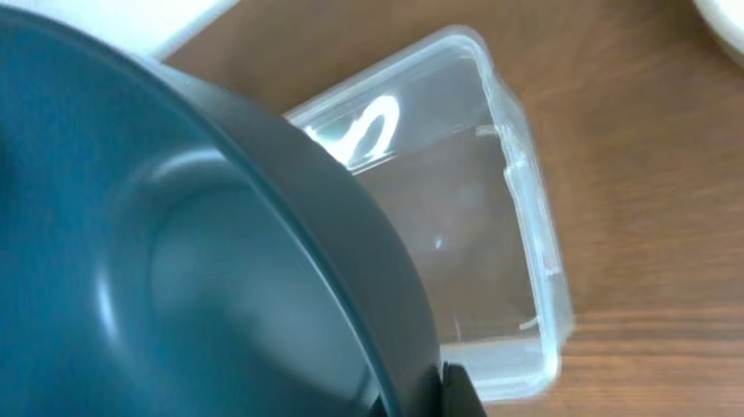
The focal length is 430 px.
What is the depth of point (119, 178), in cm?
14.2
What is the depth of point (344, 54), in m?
0.390
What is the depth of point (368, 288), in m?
0.076
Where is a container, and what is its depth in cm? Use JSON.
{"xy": [420, 123], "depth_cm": 33.1}
